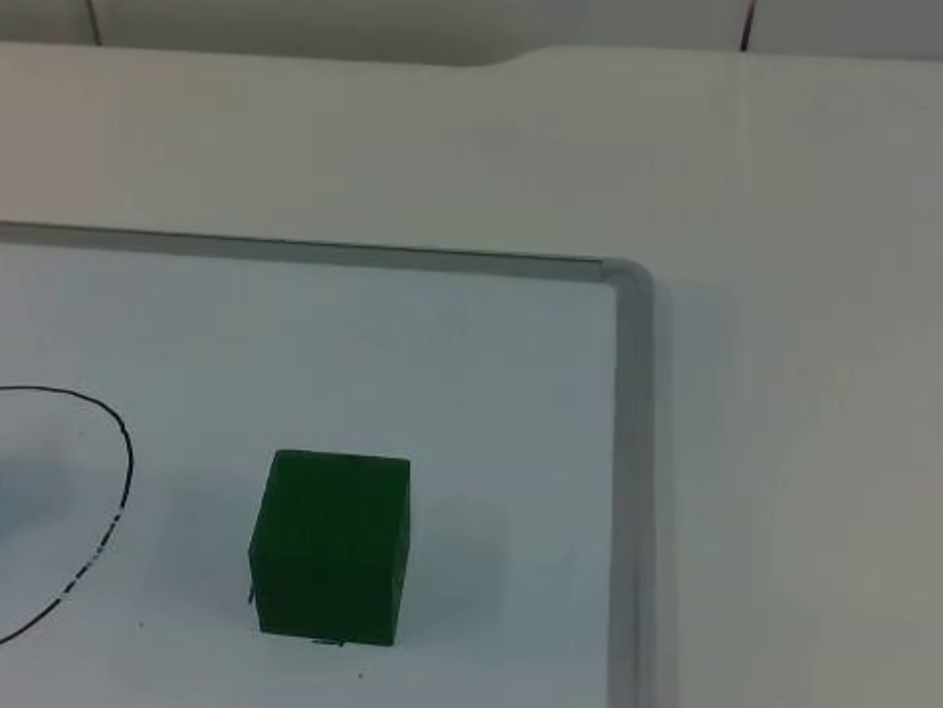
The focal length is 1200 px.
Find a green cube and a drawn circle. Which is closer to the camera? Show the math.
Green cube: at (329, 550), depth ≈ 39.4 cm
Drawn circle: at (92, 401), depth ≈ 51.8 cm
Compare the depths: 39.4 < 51.8
Answer: green cube
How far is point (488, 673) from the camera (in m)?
0.420
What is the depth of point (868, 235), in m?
0.581
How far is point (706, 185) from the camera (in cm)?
61.2
